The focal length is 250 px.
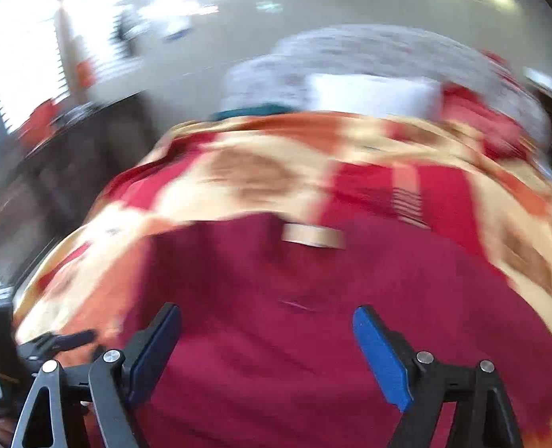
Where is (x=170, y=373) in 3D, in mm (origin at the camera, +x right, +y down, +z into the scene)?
(-101, 143, 187)

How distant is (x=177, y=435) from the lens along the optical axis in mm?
138

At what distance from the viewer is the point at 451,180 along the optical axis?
302mm

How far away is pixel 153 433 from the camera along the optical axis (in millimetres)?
136

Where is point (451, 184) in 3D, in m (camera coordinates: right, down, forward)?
(0.265, -0.064, 0.298)

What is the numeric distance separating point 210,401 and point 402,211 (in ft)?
1.019

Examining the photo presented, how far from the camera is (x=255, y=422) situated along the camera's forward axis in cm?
14.7

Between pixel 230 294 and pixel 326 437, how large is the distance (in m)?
0.169

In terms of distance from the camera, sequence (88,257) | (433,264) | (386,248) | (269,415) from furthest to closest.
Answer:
(88,257), (386,248), (433,264), (269,415)

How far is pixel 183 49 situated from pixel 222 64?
12.17 inches

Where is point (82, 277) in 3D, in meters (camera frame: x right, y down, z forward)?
(-0.307, 0.080, 0.291)

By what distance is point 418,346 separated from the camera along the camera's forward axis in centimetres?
15.3

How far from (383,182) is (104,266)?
1.492 feet

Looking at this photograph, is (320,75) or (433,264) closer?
(433,264)

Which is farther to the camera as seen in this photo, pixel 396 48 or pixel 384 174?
pixel 396 48

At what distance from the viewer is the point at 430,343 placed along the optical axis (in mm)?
149

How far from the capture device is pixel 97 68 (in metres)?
1.361

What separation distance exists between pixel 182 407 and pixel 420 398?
0.204 metres

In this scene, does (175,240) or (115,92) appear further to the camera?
(115,92)

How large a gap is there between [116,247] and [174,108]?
143.2cm

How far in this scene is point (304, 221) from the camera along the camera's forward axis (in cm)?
27.5

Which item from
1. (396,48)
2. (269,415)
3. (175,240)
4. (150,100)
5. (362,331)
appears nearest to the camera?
(362,331)

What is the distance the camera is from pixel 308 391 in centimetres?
16.0
